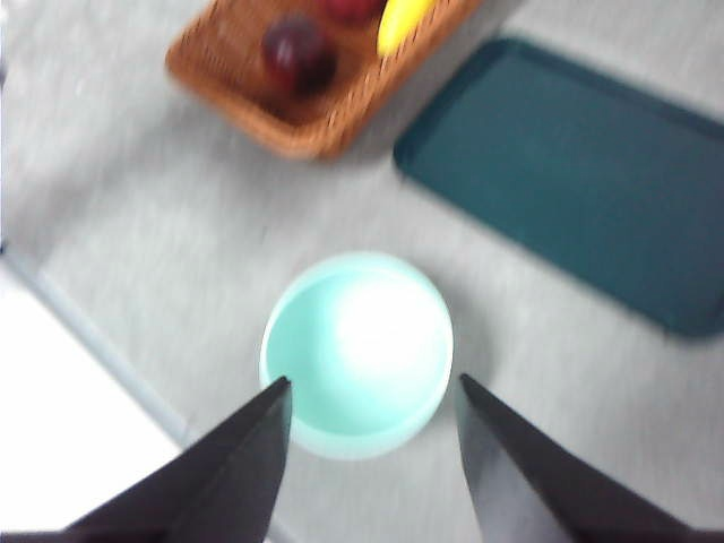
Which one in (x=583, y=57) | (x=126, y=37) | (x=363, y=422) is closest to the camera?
(x=363, y=422)

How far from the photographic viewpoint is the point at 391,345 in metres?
0.363

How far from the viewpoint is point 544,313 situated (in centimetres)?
34.6

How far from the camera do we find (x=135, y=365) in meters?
0.400

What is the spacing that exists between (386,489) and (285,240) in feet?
0.662

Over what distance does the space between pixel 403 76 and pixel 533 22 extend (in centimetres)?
12.4

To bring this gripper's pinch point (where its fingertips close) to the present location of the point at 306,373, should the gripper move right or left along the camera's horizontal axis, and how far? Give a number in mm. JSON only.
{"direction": "left", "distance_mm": 46}

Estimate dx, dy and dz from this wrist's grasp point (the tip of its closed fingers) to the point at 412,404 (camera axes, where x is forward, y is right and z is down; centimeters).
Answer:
(21.1, 2.6, 5.9)

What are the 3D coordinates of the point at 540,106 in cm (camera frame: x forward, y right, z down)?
(40.3, 13.3, -12.8)

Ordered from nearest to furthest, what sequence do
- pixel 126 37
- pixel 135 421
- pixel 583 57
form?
pixel 135 421
pixel 583 57
pixel 126 37

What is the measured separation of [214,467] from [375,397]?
27.4 cm

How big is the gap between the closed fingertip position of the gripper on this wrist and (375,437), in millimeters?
204

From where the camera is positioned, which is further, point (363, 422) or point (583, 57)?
point (583, 57)

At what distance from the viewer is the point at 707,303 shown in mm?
323

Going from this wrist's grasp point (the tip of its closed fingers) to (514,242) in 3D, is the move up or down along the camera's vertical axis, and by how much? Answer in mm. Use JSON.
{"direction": "up", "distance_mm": 49}

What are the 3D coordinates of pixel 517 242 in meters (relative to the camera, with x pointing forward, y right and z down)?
(0.365, 0.105, -0.020)

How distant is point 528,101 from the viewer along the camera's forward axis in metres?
0.407

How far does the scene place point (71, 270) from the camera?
1.474 ft

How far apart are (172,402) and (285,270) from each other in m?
0.129

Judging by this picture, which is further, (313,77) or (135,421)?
(313,77)

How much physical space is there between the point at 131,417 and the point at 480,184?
0.317 m

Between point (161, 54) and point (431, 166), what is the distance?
32.4 cm

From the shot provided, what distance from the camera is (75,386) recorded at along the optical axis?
0.407 metres

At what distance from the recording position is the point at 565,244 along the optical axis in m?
0.356

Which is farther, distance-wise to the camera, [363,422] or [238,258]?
[238,258]

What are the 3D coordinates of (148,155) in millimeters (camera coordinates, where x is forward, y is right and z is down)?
(481, -208, -107)

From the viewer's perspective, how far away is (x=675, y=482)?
295 millimetres
